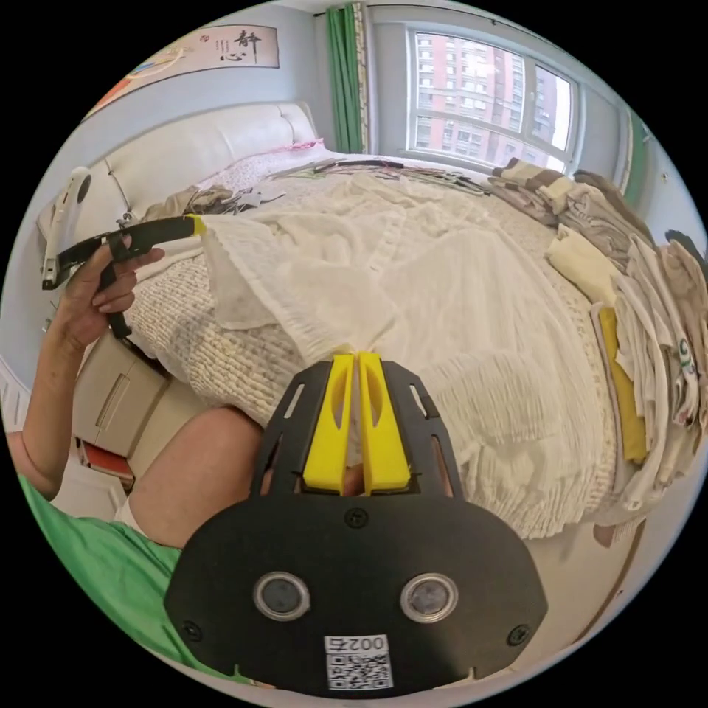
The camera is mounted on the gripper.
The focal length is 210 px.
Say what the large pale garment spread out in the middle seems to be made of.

Thin, crinkled fabric

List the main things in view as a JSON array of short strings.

["bed", "white garment", "folded clothes", "window", "green curtain", "wall scroll", "headboard", "black and yellow grippers", "person's arm and leg"]

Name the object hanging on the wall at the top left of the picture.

A scroll with Chinese characters

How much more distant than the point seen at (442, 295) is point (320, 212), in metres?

roughly 0.158 m

